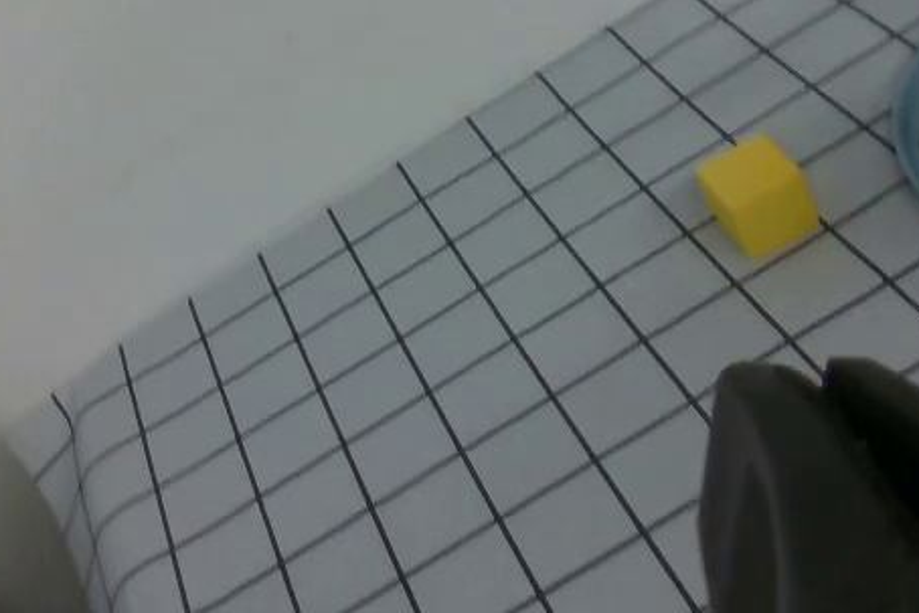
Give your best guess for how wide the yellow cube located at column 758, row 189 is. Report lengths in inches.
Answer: ~1.7 in
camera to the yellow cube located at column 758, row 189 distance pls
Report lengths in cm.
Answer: ~56.2 cm
